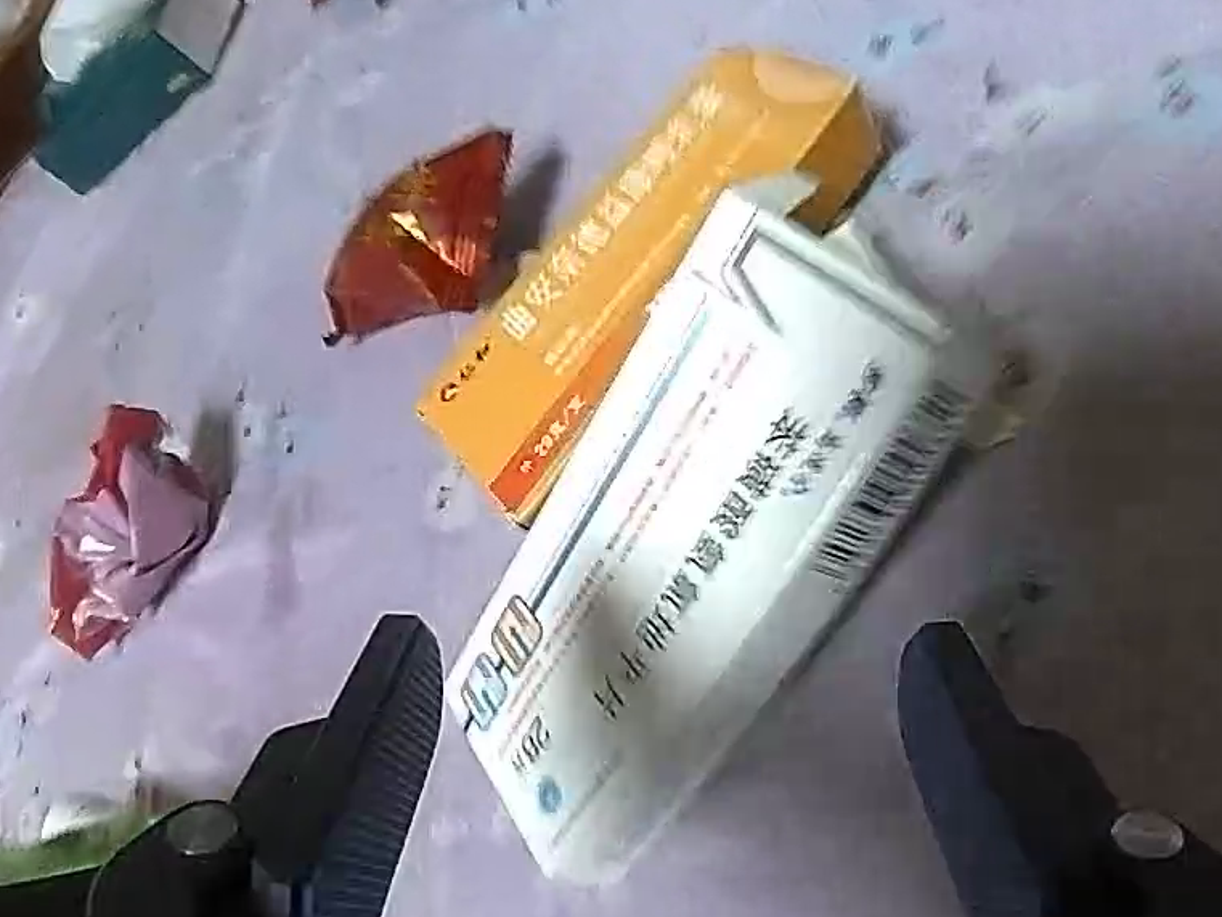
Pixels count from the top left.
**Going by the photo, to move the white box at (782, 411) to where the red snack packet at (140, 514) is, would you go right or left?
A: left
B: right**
A

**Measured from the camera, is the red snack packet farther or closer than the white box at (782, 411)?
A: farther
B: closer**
A

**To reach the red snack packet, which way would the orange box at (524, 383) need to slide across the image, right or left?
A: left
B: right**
A

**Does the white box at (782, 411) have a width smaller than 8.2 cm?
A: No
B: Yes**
B

